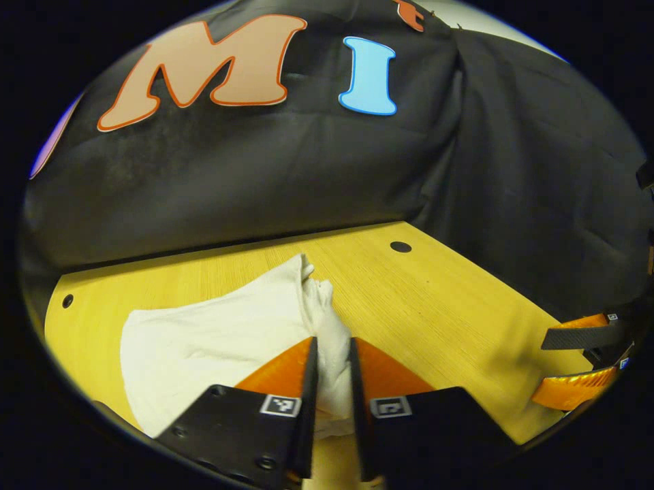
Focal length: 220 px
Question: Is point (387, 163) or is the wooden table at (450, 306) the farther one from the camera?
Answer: Between point (387, 163) and the wooden table at (450, 306), the one lying at greater depth is point (387, 163).

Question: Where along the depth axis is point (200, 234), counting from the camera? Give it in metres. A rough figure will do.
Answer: In this image, the depth of point (200, 234) is roughly 0.36 metres.

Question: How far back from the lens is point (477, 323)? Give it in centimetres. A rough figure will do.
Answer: In camera coordinates, point (477, 323) has a depth of 27 centimetres.

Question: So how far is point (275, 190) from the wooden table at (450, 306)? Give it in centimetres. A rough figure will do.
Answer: The distance of point (275, 190) from the wooden table at (450, 306) is about 39 centimetres.

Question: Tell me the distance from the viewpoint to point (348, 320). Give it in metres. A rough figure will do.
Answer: In camera coordinates, point (348, 320) has a depth of 0.28 metres.

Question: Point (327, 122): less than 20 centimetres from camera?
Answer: nope

